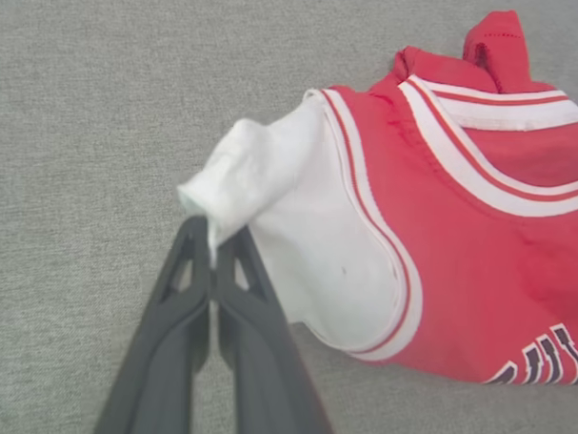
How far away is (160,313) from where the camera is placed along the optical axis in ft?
0.242

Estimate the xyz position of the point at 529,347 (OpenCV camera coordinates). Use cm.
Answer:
(11.9, 6.5, 24.5)

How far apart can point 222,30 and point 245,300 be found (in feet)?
0.850

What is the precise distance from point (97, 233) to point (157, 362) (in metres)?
0.165

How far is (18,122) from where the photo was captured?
0.739 feet

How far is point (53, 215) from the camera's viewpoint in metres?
0.210

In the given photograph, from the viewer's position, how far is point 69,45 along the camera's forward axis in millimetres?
256

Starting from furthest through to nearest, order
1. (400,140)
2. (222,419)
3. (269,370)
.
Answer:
(400,140) > (222,419) > (269,370)

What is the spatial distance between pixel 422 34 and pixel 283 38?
112mm

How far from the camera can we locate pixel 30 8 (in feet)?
0.861

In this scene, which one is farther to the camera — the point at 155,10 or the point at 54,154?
the point at 155,10

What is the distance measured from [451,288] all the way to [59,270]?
0.182m

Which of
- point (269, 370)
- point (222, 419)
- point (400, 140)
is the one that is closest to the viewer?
point (269, 370)

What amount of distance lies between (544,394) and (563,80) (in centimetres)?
24.1

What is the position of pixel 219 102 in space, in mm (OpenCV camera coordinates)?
(-41, -68, 267)

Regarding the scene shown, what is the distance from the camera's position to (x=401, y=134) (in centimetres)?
25.7

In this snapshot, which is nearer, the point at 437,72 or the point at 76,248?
the point at 76,248

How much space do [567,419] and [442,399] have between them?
7.5 cm

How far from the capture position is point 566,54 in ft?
1.286

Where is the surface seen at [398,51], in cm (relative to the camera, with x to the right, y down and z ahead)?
(7.3, -11.2, 31.6)

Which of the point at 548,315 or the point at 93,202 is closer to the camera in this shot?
the point at 93,202

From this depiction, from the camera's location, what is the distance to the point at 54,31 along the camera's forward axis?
10.17 inches

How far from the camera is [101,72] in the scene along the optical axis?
0.253 m
